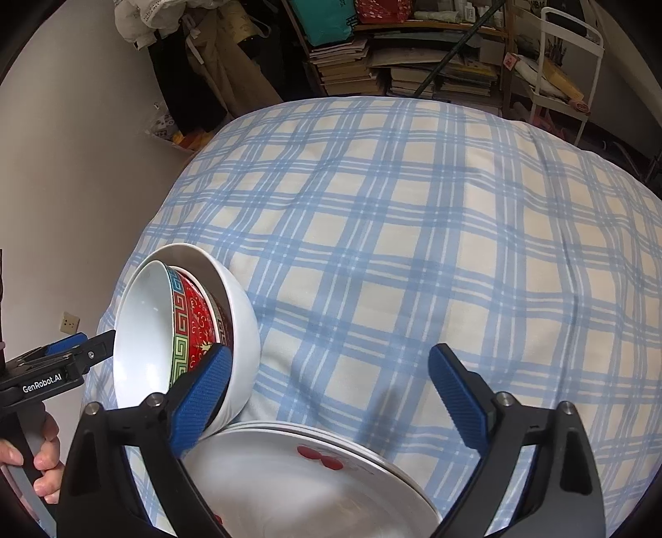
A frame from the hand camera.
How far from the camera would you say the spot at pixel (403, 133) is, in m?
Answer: approximately 0.22 m
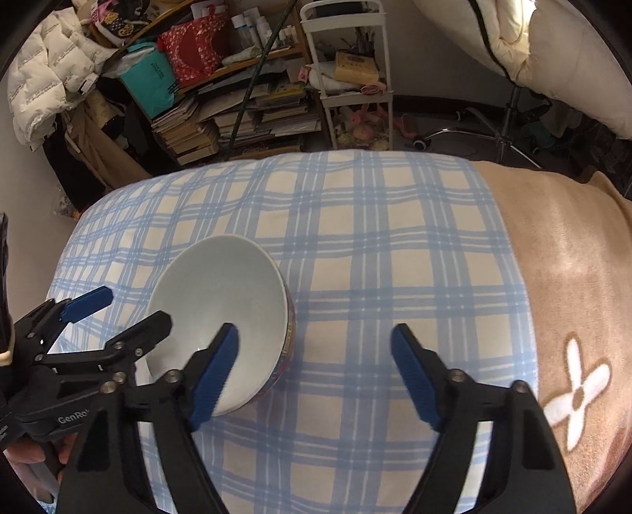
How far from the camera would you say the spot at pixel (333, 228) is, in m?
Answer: approximately 0.20 m
